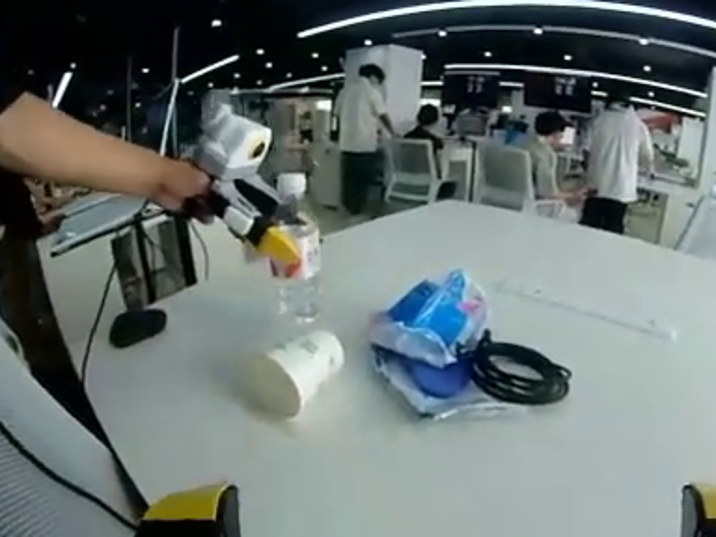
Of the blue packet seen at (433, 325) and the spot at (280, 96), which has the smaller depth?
blue packet seen at (433, 325)
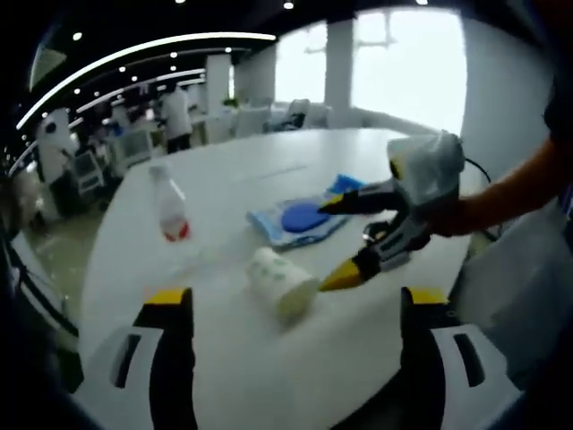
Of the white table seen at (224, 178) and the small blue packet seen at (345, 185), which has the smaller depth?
small blue packet
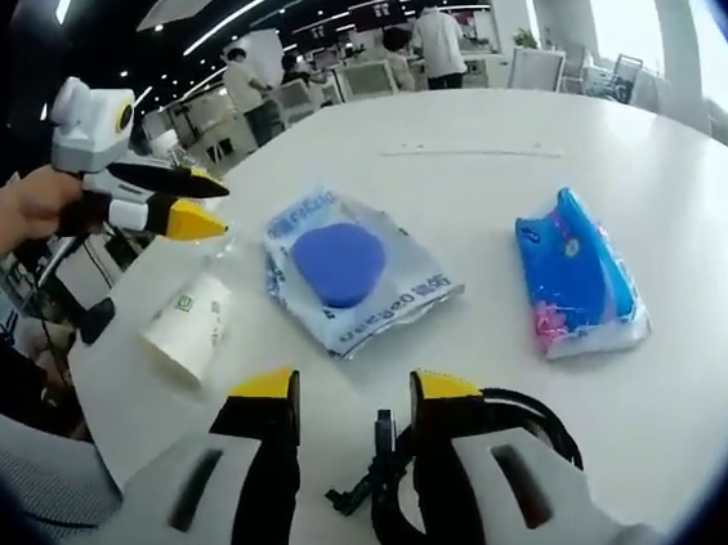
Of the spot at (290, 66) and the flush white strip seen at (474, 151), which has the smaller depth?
flush white strip seen at (474, 151)
